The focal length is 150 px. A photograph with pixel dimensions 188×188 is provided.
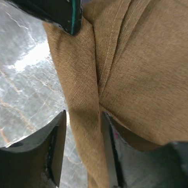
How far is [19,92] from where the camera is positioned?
192 millimetres

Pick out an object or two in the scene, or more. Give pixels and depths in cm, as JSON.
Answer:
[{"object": "napkin", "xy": [157, 70], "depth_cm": 17.7}]

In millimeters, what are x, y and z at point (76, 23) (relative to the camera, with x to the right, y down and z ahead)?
(-17, -68, 147)

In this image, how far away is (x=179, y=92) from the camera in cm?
18.2

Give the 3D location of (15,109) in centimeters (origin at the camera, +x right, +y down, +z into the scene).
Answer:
(-10.4, 2.1, 19.8)

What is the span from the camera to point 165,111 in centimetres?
18.8

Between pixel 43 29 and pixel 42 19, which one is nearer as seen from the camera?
pixel 42 19

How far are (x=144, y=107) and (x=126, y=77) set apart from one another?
0.044 m

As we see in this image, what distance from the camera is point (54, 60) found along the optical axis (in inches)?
6.63

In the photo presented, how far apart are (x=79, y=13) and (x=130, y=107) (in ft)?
0.386

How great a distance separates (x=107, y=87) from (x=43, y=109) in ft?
0.283

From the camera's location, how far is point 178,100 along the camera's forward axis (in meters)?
0.184

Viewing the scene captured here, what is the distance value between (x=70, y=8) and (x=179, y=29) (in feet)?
0.383

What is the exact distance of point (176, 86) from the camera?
0.180m

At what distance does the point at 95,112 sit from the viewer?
157 millimetres

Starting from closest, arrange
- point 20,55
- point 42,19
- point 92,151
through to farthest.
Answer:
point 42,19
point 92,151
point 20,55

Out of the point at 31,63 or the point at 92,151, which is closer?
the point at 92,151

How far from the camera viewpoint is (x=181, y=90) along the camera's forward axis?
0.594ft
